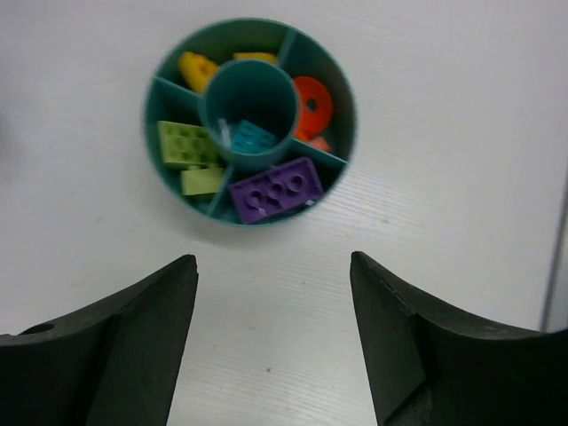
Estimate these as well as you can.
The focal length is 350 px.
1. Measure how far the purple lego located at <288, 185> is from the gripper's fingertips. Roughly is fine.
116 millimeters
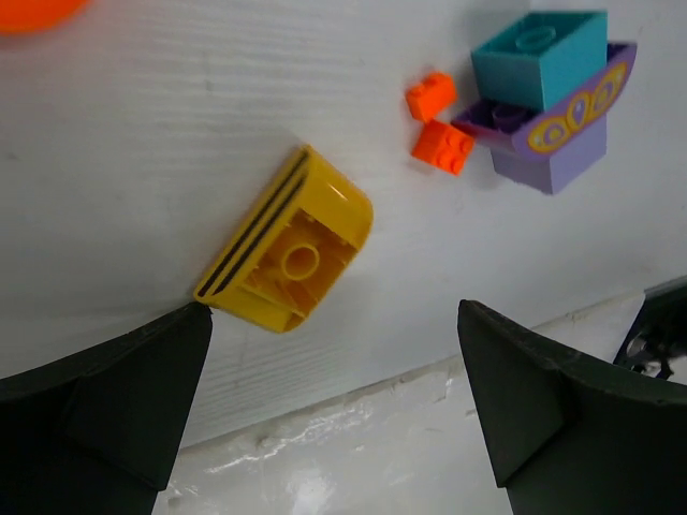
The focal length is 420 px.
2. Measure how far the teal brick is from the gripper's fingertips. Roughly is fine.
106 millimeters
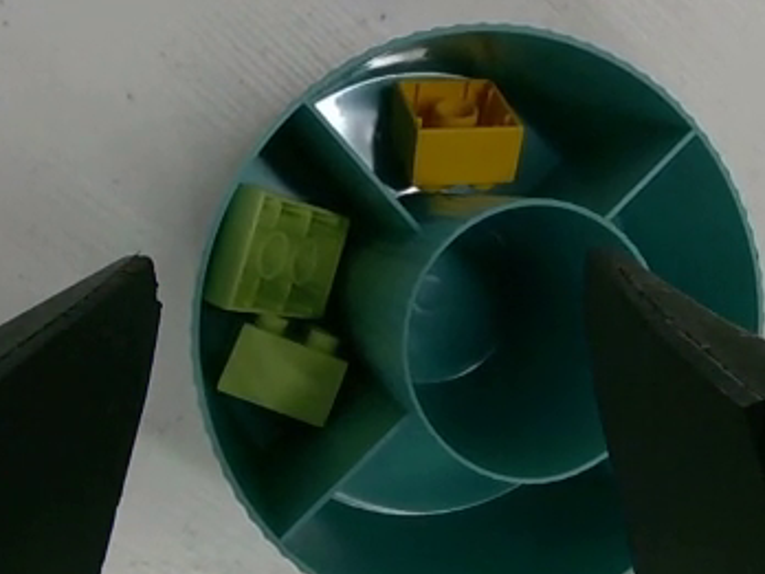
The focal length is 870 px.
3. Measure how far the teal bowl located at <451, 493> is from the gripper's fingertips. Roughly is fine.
156 millimeters
